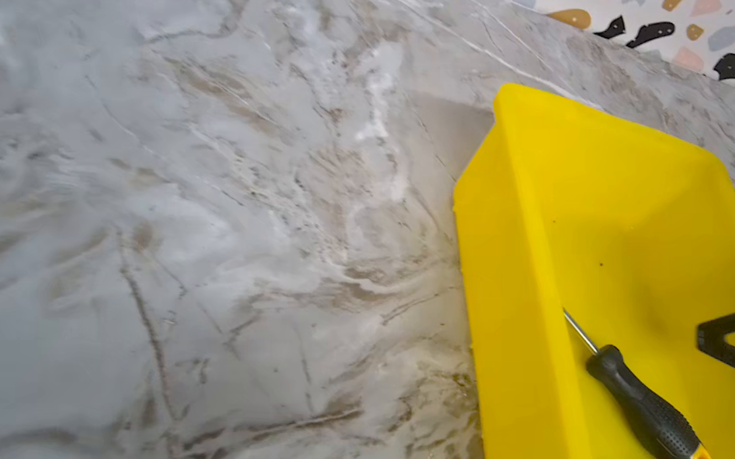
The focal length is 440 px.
From the camera, how far is the point at 74,120, in millimeters? Number only.

245

When you look at this photo, can you tell me which of the two, the point at 559,43 or the point at 168,368, is positioned farther away from the camera that took it?

point at 559,43

Is the point at 222,303 nearer than 100 millimeters to the camera or not? (yes/no)

No.

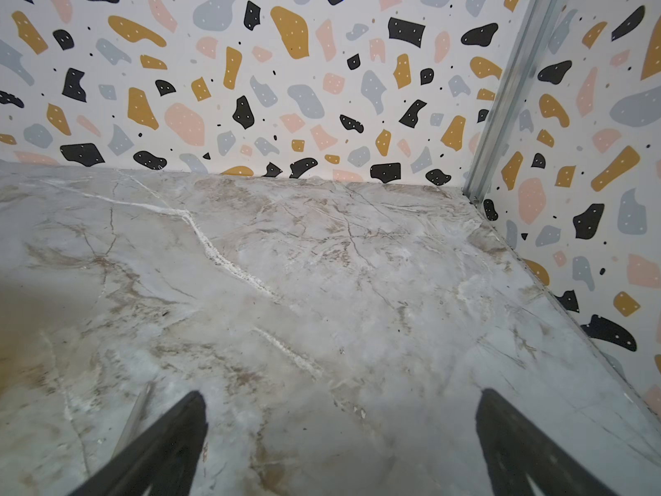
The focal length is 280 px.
From the camera, how far is the point at 251,444, in millimeters? Number only.

172

When you look at this photo, can you tell me which of the two, the point at 640,17 or the point at 412,46, is positioned farther away from the camera that took it?

point at 412,46

Is the point at 107,192 nearer than 200 millimeters to the camera or not? (yes/no)

No.

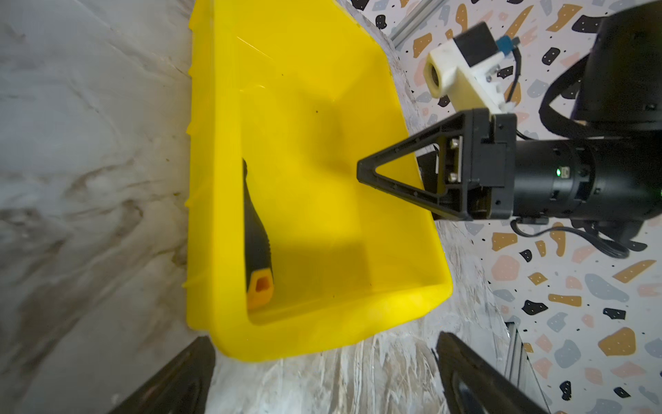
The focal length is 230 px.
From the camera, how far is the point at 527,87, in millimeters? Number only.

488

When you look at this photo, can you tell me which of the two, the point at 122,151 or the point at 427,401, is positioned farther away from the camera that took it?

point at 427,401

Is the point at 596,331 nearer than 1000 millimeters to the camera or not? (yes/no)

Yes.

